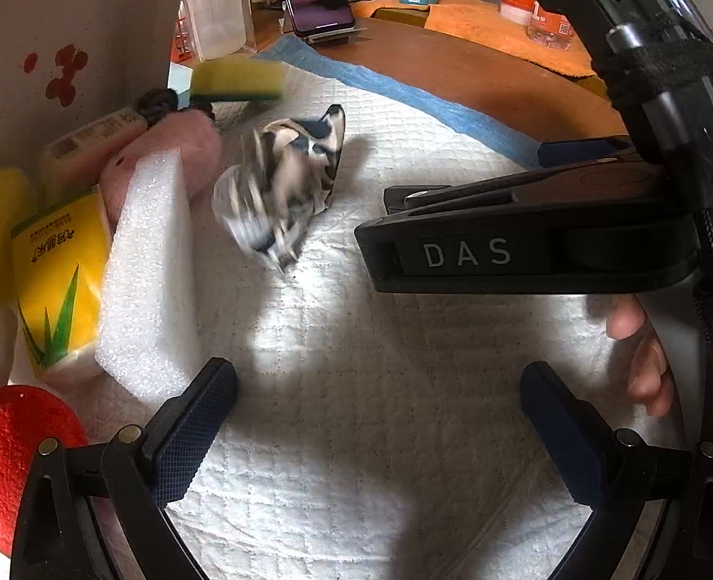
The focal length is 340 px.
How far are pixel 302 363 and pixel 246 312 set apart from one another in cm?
3.2

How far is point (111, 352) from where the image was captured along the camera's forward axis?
0.08 metres

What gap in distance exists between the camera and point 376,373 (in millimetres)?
117

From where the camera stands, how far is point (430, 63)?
0.855 ft

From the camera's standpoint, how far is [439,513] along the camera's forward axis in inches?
3.54

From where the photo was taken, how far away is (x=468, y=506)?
90 mm

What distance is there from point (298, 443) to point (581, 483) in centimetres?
8.7

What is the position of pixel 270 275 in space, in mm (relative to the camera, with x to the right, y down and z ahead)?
(-37, -6, 141)

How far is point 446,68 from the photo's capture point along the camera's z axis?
256mm

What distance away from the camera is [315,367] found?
0.393 feet

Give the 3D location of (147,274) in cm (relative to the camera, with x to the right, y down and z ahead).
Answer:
(-6.6, -0.4, 9.3)

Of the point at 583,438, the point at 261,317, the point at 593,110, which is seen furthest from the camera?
the point at 593,110

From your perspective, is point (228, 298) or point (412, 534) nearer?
point (412, 534)

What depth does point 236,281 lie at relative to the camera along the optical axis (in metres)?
0.14

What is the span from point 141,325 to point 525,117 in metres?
0.26

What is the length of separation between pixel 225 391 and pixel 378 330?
59mm

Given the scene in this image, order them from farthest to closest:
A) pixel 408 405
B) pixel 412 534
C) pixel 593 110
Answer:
pixel 593 110 > pixel 408 405 > pixel 412 534

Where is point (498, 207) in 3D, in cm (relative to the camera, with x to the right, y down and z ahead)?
(2.9, -1.7, 6.5)

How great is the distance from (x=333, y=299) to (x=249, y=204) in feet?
0.16

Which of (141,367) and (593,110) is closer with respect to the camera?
(141,367)

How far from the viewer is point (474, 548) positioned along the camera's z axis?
0.268 feet

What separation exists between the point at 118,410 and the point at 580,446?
0.529 feet

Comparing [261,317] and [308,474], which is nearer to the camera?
[308,474]
